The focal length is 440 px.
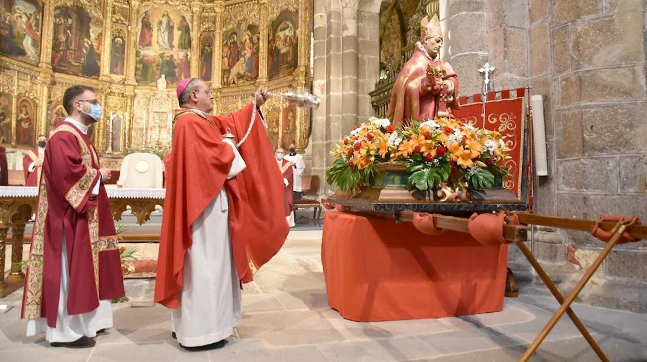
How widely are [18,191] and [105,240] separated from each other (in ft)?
5.67

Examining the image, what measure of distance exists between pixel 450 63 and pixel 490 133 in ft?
7.44

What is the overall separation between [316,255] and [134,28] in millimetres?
13149

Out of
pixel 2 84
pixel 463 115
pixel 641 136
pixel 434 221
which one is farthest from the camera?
pixel 2 84

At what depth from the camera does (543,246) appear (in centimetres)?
452

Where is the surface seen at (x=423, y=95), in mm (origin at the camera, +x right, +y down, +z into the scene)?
(885, -752, 3885)

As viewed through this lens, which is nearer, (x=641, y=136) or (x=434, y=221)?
(x=434, y=221)

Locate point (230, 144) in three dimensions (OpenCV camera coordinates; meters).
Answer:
(-0.61, -0.24, 2.88)

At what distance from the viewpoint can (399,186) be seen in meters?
3.31

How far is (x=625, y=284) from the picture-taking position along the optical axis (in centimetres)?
378

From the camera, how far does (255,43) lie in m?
14.9

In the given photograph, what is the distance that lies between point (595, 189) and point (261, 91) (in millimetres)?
3207

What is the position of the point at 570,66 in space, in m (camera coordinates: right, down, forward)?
(2.41, -1.12, 4.29)

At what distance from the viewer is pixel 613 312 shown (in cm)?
364

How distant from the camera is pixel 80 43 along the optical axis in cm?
1466

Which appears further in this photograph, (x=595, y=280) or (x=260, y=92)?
(x=595, y=280)

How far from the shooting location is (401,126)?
3.79 meters

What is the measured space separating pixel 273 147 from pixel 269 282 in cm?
901

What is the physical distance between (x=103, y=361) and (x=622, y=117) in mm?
4474

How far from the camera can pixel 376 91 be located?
405 inches

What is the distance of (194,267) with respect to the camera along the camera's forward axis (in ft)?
8.89

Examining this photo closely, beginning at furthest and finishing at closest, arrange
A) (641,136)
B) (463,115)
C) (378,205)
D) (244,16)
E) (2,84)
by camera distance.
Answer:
(244,16) > (2,84) > (463,115) > (641,136) > (378,205)

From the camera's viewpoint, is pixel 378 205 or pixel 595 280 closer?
pixel 378 205
